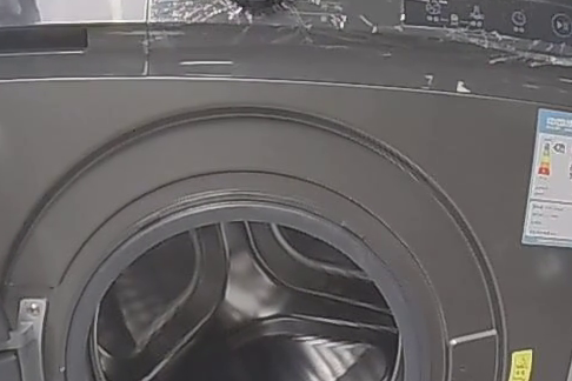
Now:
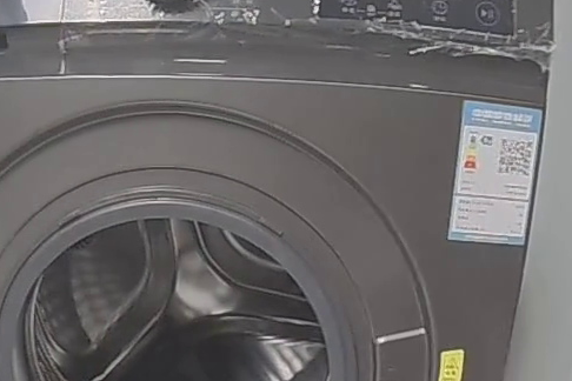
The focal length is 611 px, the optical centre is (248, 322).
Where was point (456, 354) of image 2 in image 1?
[525, 355]
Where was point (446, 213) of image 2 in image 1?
[520, 218]
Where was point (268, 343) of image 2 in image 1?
[310, 345]
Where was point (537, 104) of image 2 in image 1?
out of view
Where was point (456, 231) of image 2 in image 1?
[529, 235]
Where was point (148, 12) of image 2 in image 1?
[236, 14]
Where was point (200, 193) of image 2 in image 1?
[282, 196]
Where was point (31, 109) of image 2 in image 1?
[111, 110]
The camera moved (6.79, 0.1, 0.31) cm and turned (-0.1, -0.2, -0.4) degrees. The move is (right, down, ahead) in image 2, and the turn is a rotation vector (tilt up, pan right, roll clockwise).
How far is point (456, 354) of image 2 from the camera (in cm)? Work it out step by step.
Match in image 1: (525, 355)
Lens distortion: too large to triangulate
Estimated depth ≈ 51.1 cm
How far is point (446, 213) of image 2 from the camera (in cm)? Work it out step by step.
Match in image 1: (520, 218)
Lens distortion: too large to triangulate
Estimated depth ≈ 47.4 cm
